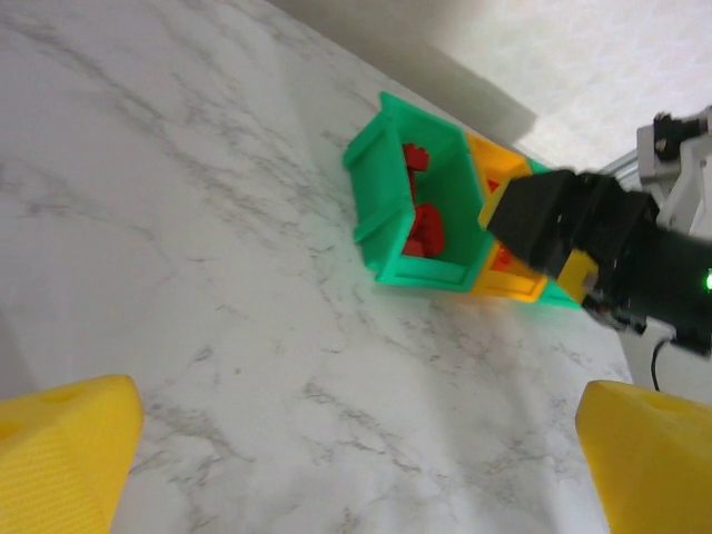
Tell me how far into the scene the spot at 145,316 sits, measured from the camera. Reply in plain English. Approximately 28.6 centimeters.
Can you measure the spot at 671,377 to the spot at 145,316? Reply in plain English. Estimated: 74.6 centimeters.
Along the viewing direction, how far away is the spot at 294,71? Reply in plain English. Maybe 48.2 centimeters.
For this image, determine the depth of the spot at 174,513. Reply in plain English. Looks like 25.1 centimeters.
Who's farther from the camera here, the spot at 364,136 or the spot at 671,377? Reply in plain English. Probably the spot at 671,377.
